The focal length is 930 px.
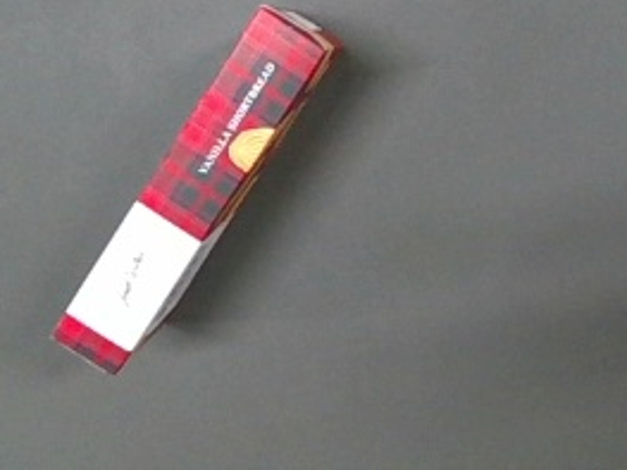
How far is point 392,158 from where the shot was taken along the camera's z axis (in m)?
0.54

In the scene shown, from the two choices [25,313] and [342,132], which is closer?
[342,132]

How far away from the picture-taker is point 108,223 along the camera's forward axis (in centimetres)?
56.7

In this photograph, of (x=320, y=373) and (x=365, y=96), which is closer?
(x=365, y=96)

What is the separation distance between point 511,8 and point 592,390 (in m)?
0.24

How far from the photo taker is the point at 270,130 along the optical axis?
1.551ft

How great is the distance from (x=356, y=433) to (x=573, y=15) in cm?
28.5

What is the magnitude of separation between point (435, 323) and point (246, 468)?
0.15 m

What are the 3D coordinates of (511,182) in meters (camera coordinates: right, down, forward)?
(0.117, -0.031, 0.538)

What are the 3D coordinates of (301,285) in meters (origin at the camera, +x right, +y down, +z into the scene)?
(-0.006, 0.030, 0.564)

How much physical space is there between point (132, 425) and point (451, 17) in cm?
31.8

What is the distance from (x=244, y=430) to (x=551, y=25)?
309mm

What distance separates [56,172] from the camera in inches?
22.18

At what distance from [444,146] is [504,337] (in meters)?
0.12

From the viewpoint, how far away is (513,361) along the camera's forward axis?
1.848 ft

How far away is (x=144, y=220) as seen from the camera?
1.556 feet

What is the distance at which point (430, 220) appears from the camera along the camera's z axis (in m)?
0.55

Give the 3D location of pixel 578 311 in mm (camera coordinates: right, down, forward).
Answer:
(161, 46, 552)

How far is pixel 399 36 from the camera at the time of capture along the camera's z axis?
0.53m

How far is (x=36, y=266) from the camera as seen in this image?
57.8 centimetres

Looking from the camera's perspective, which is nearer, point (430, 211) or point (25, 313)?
point (430, 211)
